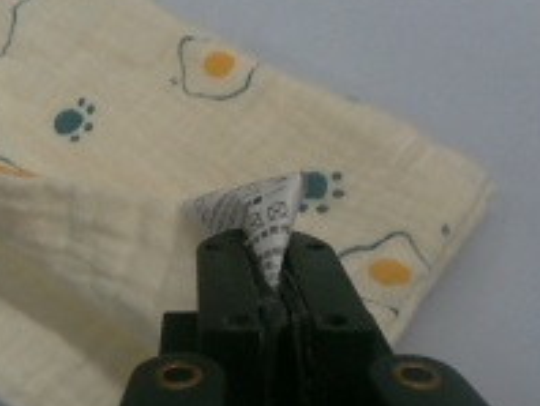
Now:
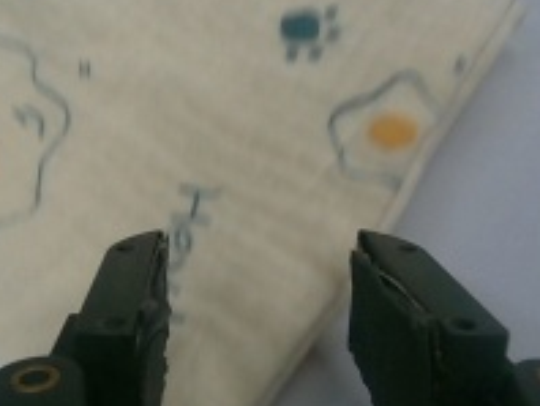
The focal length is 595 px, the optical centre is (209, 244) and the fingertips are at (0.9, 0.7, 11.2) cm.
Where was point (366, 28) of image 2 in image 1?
[367, 192]
